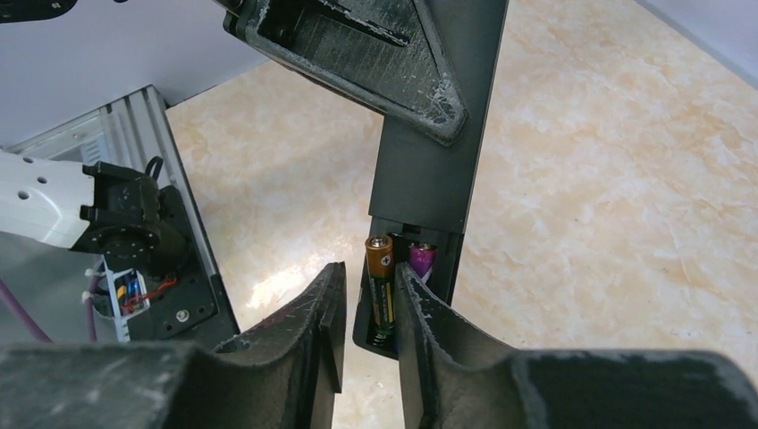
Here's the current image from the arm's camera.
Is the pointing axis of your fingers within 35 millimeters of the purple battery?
yep
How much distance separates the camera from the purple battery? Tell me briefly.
Maybe 145 millimeters.
